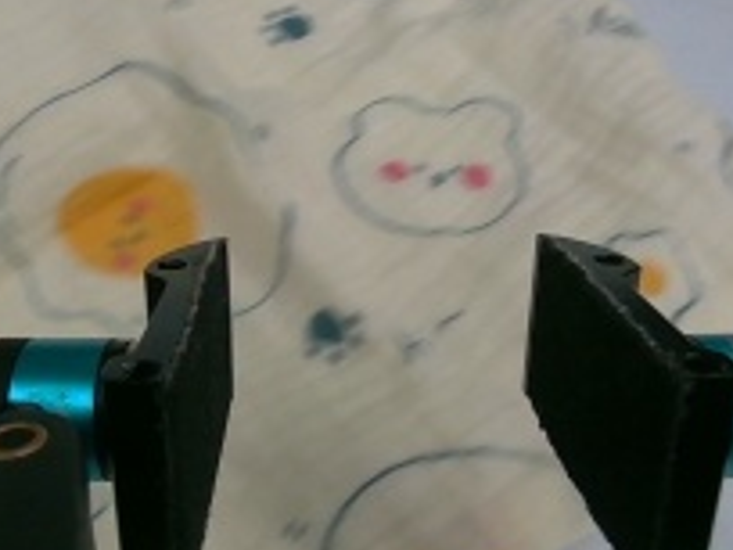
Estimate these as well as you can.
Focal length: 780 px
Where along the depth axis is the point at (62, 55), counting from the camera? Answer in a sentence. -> The estimated depth of the point at (62, 55) from the camera is 239 mm.
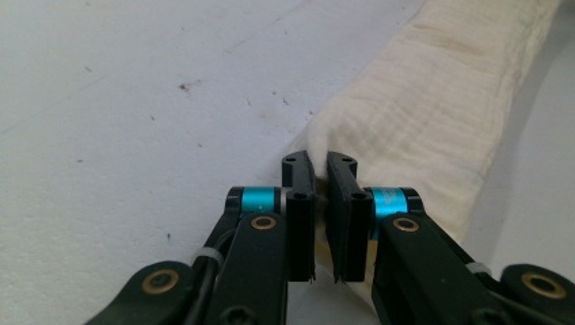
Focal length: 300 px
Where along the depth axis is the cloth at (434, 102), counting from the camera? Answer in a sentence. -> The estimated depth of the cloth at (434, 102) from the camera is 170 mm.
